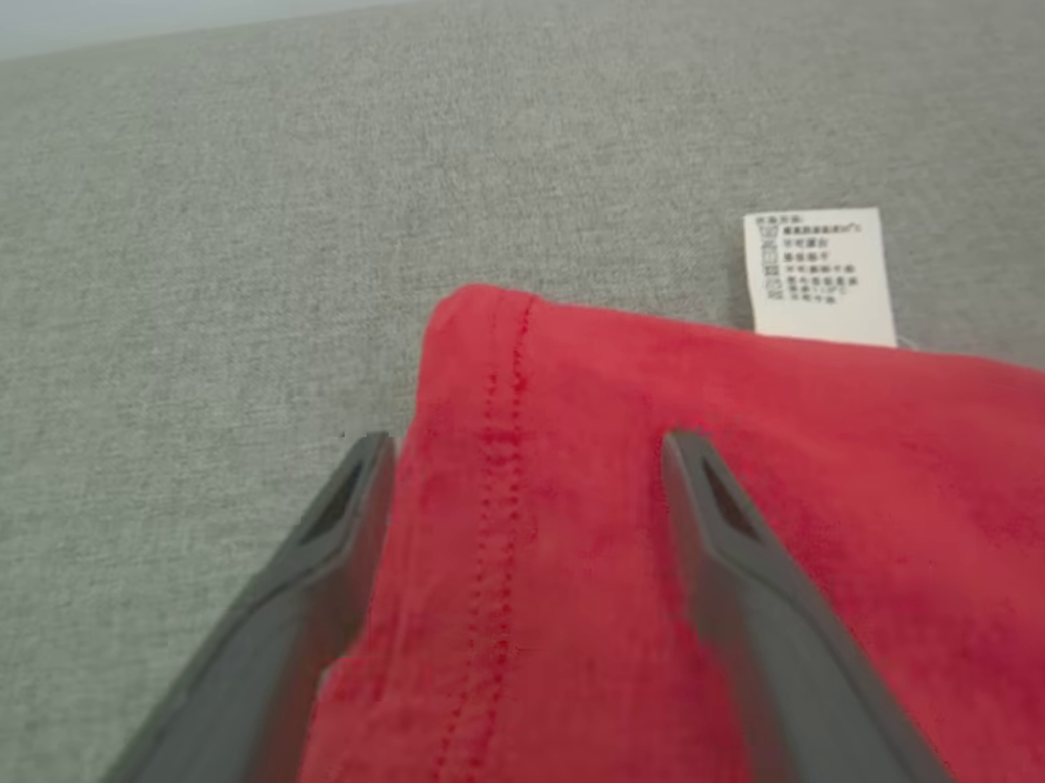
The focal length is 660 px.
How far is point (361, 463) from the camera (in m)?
0.096
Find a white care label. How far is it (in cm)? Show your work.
Location: (818, 270)
Opposite edges: (749, 284), (885, 276)
Apparent span = sqrt((885 - 749)^2 + (284 - 276)^2) = 136 px
True span ≈ 2.7 cm
Depth = focal length * true span / apparent span = 660 * 2.7 / 136 = 13.1 cm
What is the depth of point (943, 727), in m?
0.088
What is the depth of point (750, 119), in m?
0.168
